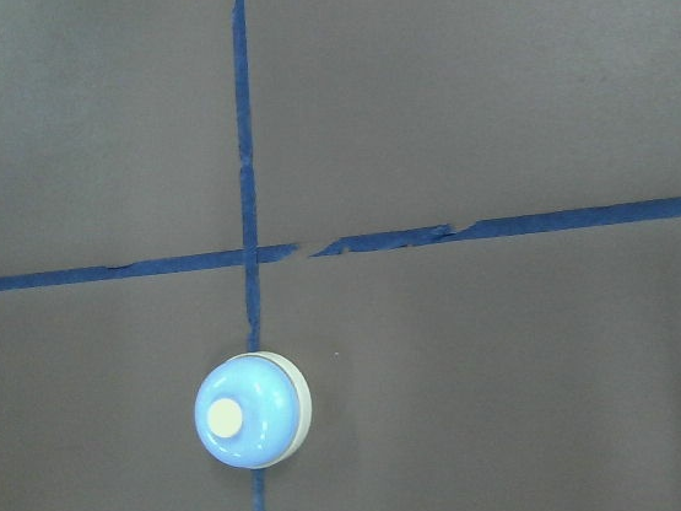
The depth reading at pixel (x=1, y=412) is 40.9 cm.
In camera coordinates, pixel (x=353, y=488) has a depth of 31.8 cm.
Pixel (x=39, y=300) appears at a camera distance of 40.8 cm.
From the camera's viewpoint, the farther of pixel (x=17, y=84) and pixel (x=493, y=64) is pixel (x=17, y=84).
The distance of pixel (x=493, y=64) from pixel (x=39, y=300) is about 34.2 cm.
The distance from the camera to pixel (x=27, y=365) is 40.6 cm.
